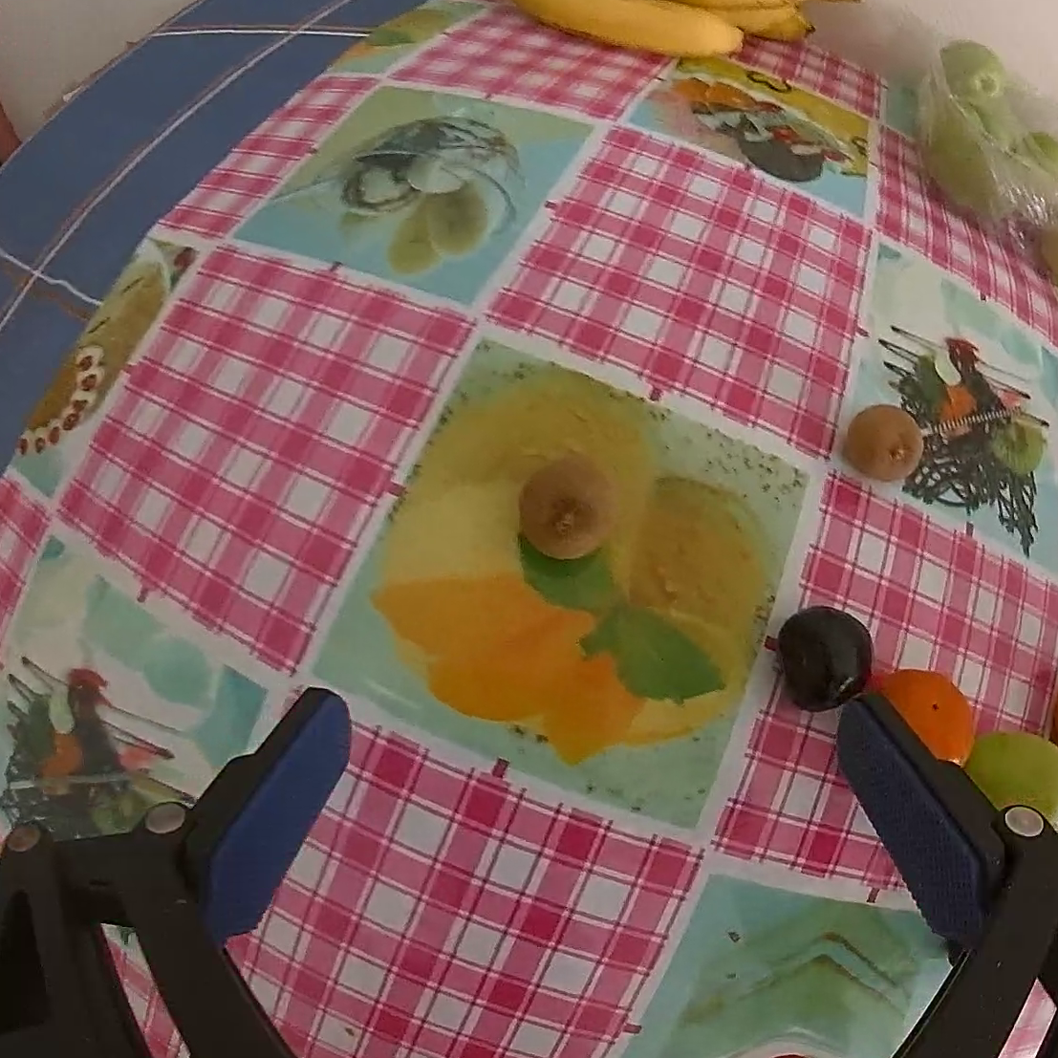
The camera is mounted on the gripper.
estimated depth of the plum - 13.9 cm
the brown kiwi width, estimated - 2.4 cm
